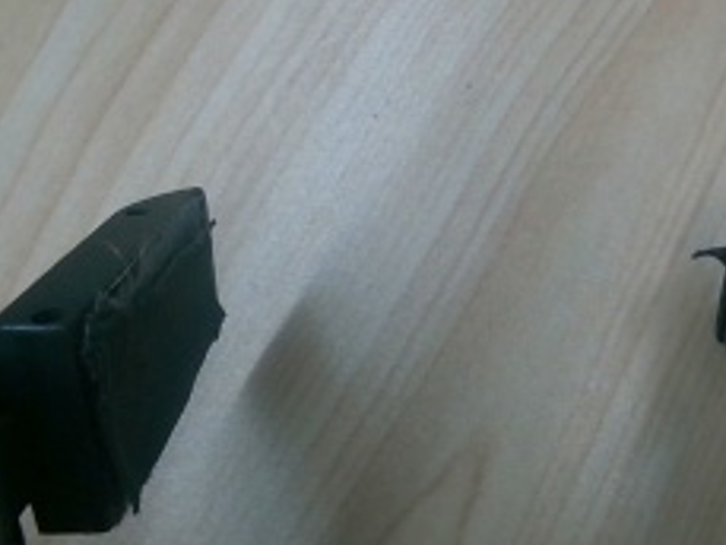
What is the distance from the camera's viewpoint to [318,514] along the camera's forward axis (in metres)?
0.105

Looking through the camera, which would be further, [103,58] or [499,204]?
[103,58]

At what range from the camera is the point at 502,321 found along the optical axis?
0.108 meters

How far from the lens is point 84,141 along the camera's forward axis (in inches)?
5.33

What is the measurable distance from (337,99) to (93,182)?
1.90 inches

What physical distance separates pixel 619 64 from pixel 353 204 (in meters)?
0.054

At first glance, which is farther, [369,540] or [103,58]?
[103,58]

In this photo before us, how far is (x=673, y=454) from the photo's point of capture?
0.098 m

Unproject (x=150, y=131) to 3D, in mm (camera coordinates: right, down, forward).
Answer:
(-40, -27, 133)

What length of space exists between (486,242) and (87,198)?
0.074m

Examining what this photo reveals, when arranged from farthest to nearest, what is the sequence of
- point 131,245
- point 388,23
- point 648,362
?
point 388,23, point 648,362, point 131,245

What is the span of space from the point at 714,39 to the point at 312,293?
84 millimetres

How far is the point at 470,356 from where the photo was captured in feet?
0.354

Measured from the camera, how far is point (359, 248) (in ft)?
0.384

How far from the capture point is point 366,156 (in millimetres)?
122

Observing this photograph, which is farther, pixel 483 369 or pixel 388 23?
pixel 388 23

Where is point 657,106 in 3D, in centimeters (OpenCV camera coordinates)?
(5.1, -2.9, 11.4)

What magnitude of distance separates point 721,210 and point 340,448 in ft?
0.235

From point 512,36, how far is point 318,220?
0.162 ft

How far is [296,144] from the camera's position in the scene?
0.126 metres

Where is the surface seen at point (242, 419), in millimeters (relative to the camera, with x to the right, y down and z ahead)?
(-19, 23, 112)

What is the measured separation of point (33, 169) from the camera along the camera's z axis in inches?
5.35

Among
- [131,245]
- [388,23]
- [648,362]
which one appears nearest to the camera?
[131,245]
